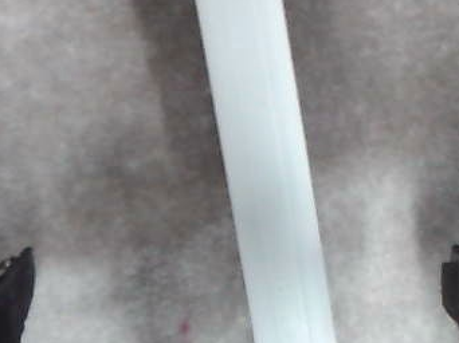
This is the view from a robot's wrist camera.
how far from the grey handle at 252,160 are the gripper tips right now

Distance is 26 mm.

